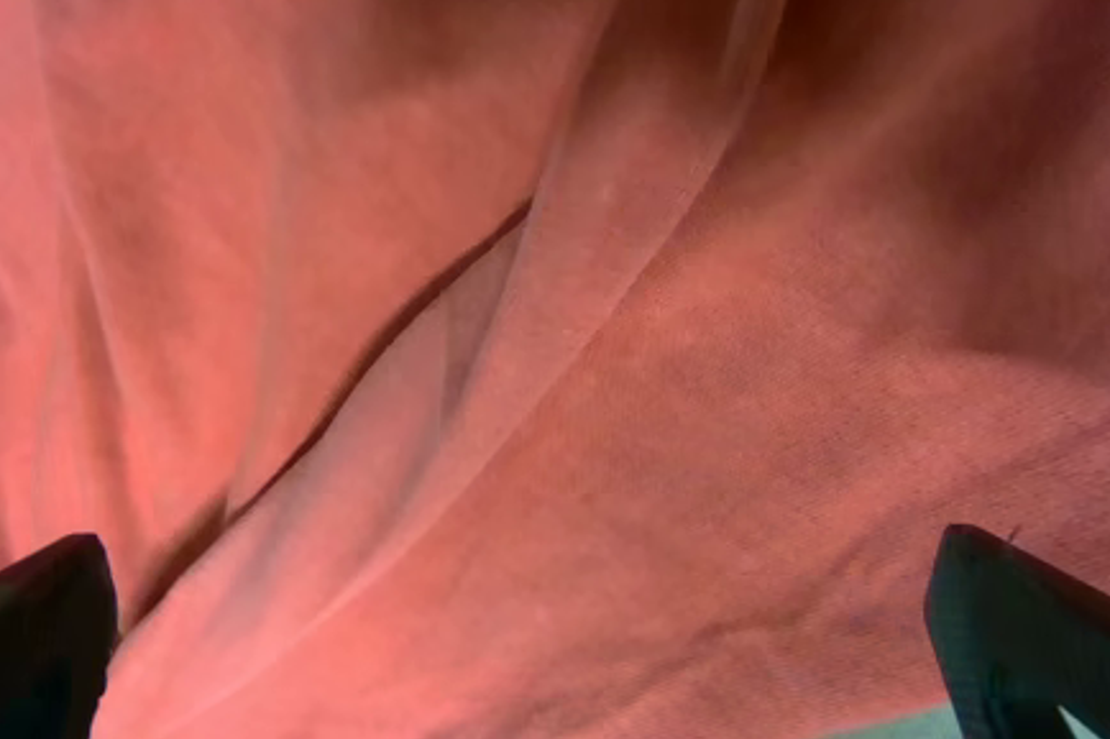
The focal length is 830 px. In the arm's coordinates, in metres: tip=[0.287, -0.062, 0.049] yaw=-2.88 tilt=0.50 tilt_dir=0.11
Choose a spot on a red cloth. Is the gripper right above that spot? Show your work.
Red cloth: pixel (154, 95)
Going straight down, the gripper lands at: (680, 390)
Gap right in the image ≈ -0.120 m
Gap up in the image ≈ 0.043 m
Image right, in the arm's axes = (cos(yaw), sin(yaw)) = (cos(-2.88), sin(-2.88)) = (-0.966, -0.259)
Image up, in the arm's axes = (-sin(yaw), cos(yaw)) = (0.259, -0.966)
Move = gap right × image right + gap up × image up = -0.120 × (-0.966, -0.259) + 0.043 × (0.259, -0.966) = (0.127, -0.010) m
Goal = tip + move = (0.287, -0.062) + (0.127, -0.010) = (0.414, -0.072) m
Length of the move = √(0.127² + (-0.010)²) = 0.127 m
Lined up (within 0.02 m)? 0.127 ≥ 0.02, so no
